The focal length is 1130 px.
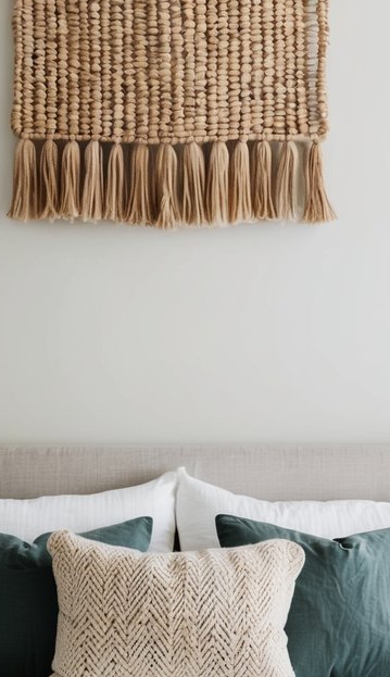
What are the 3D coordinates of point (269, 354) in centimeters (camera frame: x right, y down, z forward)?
(19, 4, 282)

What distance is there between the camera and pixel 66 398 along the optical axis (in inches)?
111

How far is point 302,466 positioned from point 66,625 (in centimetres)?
77

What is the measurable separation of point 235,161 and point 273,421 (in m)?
0.65

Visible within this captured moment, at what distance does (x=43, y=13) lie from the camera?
2758 millimetres

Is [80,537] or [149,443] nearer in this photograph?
[80,537]

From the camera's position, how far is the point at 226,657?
219 centimetres

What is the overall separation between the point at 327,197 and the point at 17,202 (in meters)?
0.76

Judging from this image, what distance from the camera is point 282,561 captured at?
2272 millimetres

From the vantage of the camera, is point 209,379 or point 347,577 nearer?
point 347,577

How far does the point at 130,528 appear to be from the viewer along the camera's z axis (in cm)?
246

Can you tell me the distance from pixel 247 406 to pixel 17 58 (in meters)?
1.03

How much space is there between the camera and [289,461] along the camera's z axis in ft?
9.01

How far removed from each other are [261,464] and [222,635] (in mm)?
618

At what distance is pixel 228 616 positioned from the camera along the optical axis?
86.6 inches

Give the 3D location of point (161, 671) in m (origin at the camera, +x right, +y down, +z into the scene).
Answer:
(-0.06, 0.64, 2.19)

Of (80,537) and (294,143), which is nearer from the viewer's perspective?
(80,537)

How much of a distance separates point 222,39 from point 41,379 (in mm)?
948

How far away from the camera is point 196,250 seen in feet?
9.22

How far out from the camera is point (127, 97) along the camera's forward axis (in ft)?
9.06

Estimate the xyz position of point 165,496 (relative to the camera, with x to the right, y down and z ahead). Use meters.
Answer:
(-0.07, 0.36, 2.64)
